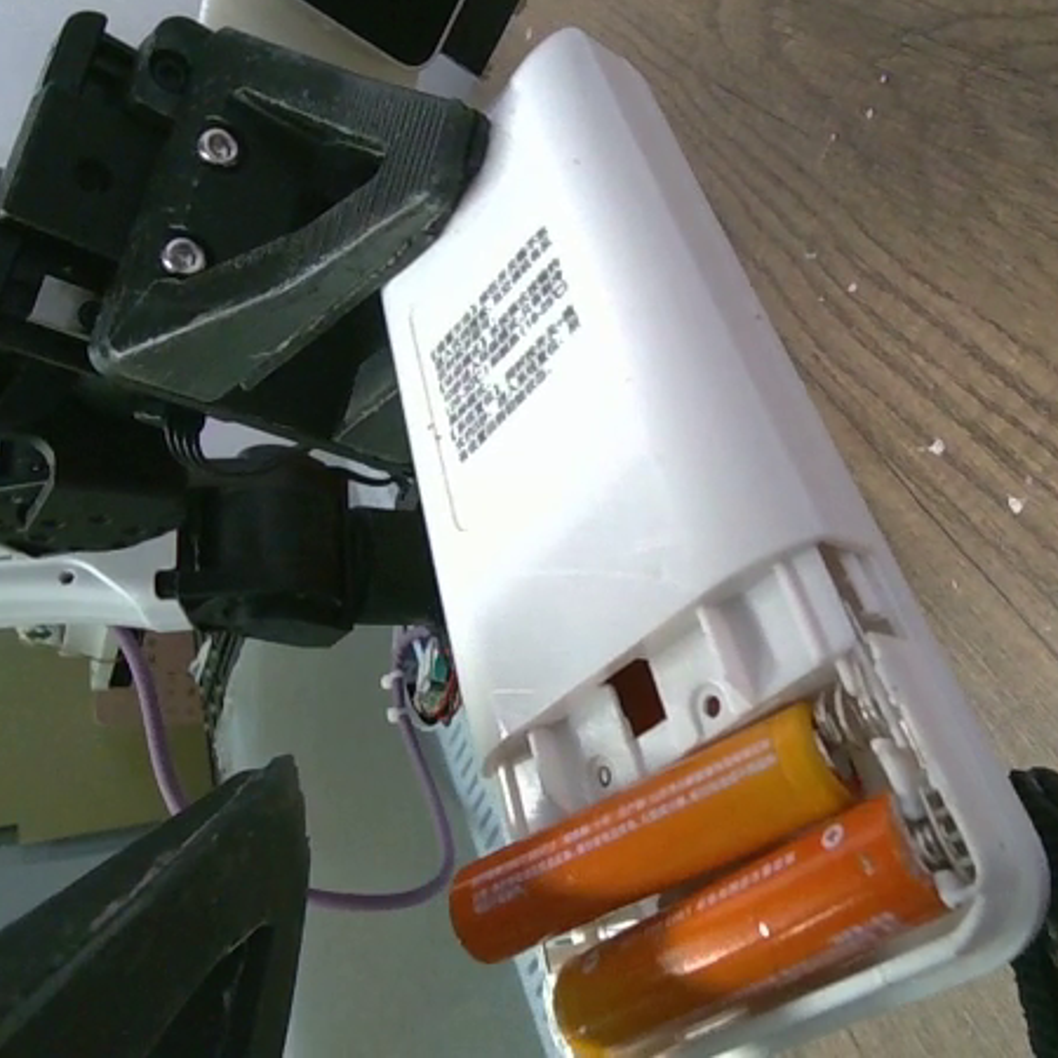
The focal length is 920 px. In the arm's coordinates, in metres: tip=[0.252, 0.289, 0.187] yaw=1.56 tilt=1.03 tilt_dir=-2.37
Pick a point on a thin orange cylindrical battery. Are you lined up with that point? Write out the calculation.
Thin orange cylindrical battery: at (765, 781)
Where the gripper would land, going straight down: (685, 824)
Error right in the image ≈ 0.018 m
Error up in the image ≈ 0.006 m
Image right, in the arm's axes = (cos(yaw), sin(yaw)) = (cos(1.56), sin(1.56)) = (0.011, 1.000)
Image up, in the arm's axes = (-sin(yaw), cos(yaw)) = (-1.000, 0.011)
Move = error right × image right + error up × image up = 0.018 × (0.011, 1.000) + 0.006 × (-1.000, 0.011) = (-0.006, 0.018) m
Goal = tip + move = (0.252, 0.289) + (-0.006, 0.018) = (0.246, 0.307) m
Length of the move = √((-0.006)² + 0.018²) = 0.019 m
Lined up (within 0.02 m)? 0.019 < 0.02, so yes
